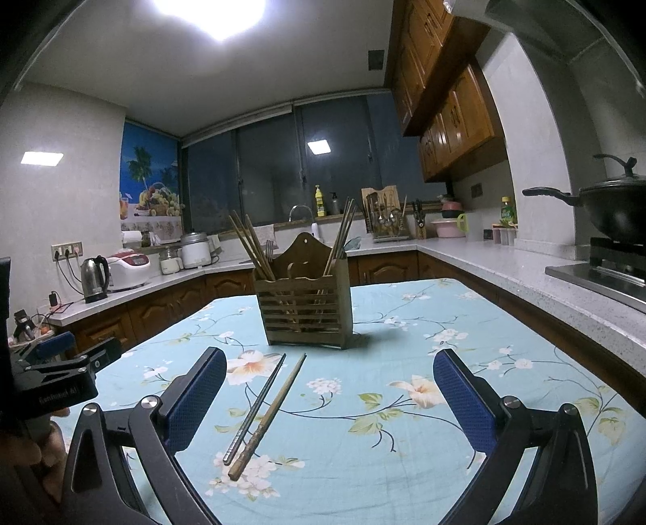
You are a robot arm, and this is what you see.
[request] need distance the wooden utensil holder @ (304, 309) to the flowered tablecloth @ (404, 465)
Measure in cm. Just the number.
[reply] 27.3
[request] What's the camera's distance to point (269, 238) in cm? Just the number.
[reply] 204.8
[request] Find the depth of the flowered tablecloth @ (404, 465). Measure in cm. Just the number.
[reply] 14.7
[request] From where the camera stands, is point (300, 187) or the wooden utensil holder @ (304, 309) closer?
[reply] wooden utensil holder @ (304, 309)
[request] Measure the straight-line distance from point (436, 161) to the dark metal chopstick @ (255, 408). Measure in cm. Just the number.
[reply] 174.6
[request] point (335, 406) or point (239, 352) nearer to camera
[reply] point (335, 406)
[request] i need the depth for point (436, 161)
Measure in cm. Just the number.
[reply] 146.1
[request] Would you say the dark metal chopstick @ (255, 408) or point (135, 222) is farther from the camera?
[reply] point (135, 222)
